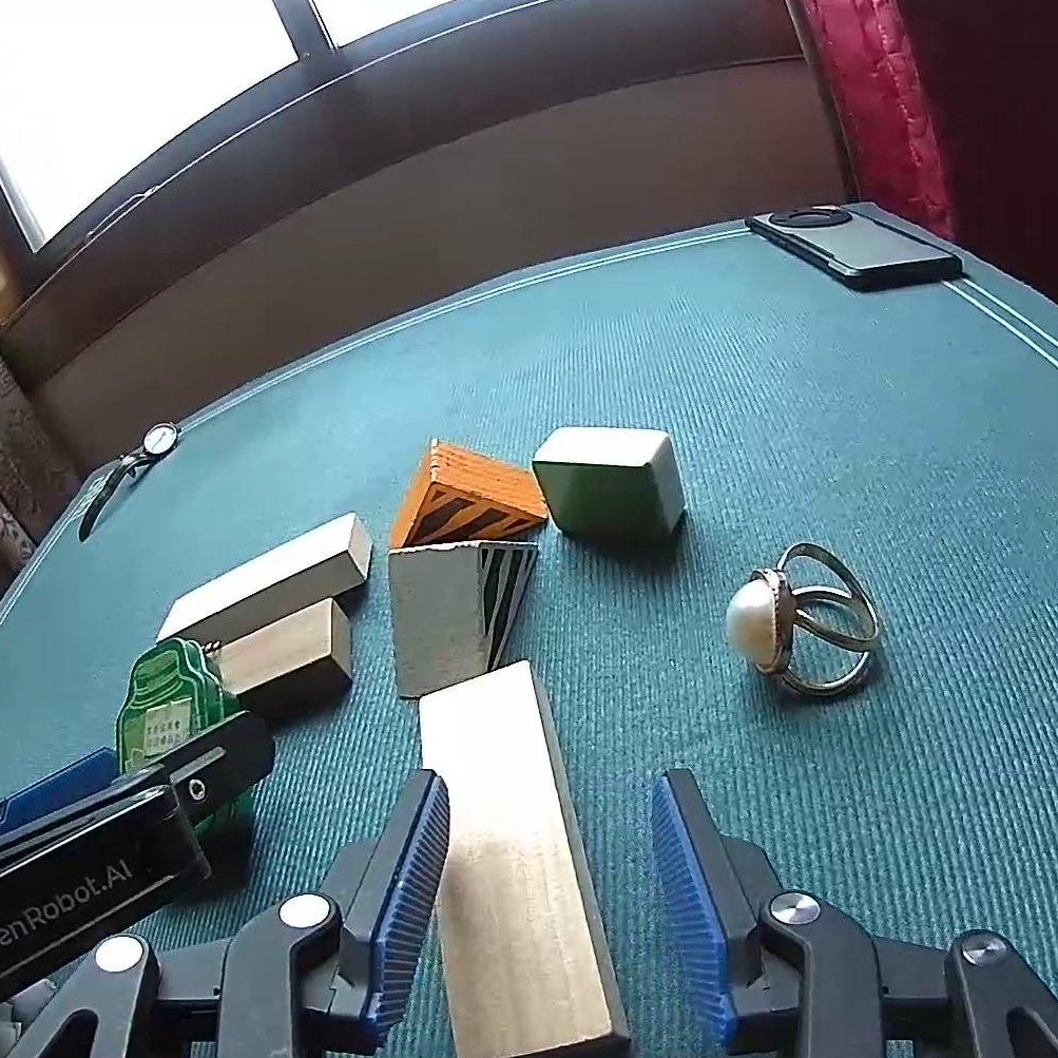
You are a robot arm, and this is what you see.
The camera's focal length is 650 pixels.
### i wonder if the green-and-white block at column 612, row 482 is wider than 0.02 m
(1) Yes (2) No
(1)

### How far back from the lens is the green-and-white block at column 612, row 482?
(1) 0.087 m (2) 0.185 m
(2)

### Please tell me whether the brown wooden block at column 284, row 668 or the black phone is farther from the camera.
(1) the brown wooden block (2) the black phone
(2)

